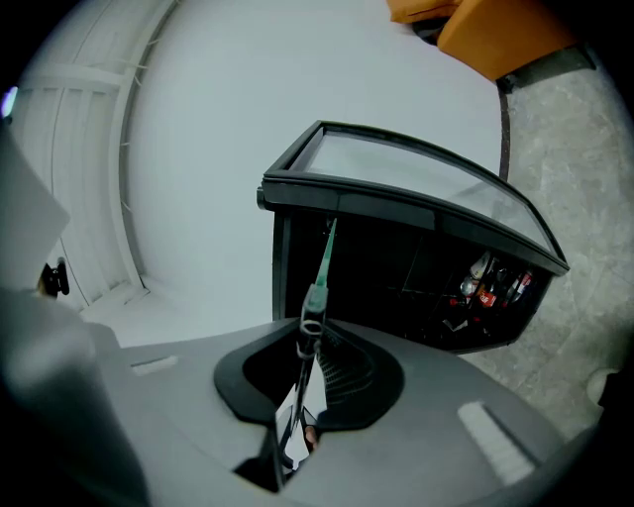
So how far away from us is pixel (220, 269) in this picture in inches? Roughly 33.0 inches from the viewpoint.
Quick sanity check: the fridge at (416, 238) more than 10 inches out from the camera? Yes
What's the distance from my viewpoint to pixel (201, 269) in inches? Depth: 34.2 inches.
